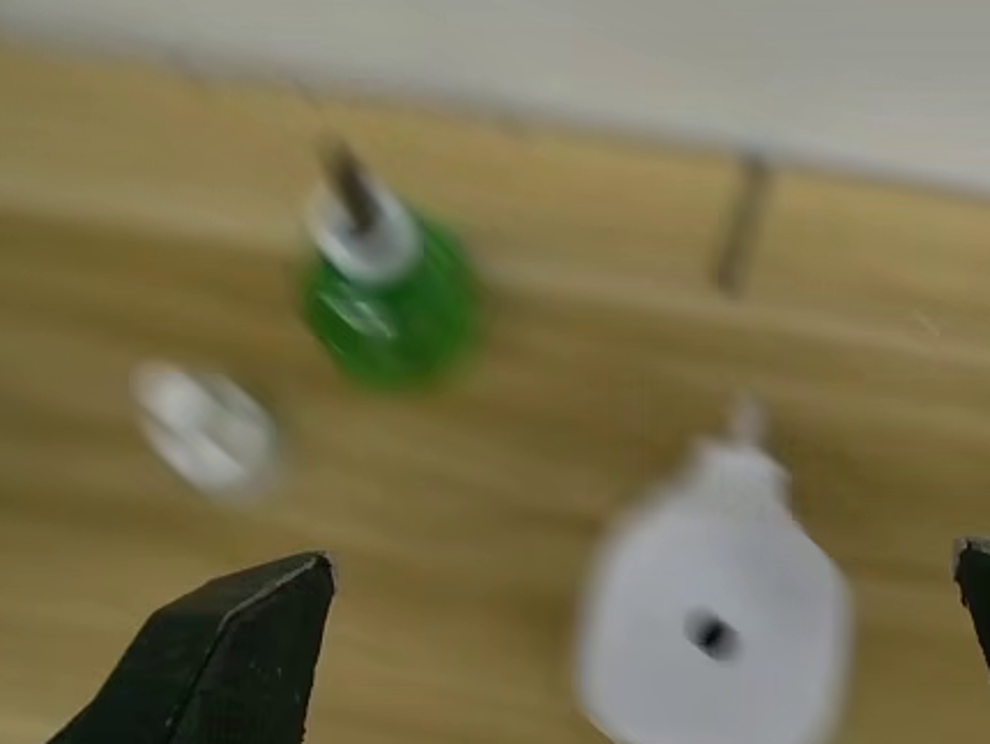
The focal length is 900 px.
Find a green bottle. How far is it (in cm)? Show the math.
Position in the image: (390, 298)
Endpoints: (328, 343), (426, 219)
Apparent size = √((426 − 328)² + (343 − 219)²) = 158 px
Actual size ≈ 3.9 cm
Distance = focal length × actual size ÷ apparent size = 900 × 3.9 ÷ 158 = 22.2 cm
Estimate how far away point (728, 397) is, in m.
0.26
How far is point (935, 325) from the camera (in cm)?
26.8
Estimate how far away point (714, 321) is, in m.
0.26
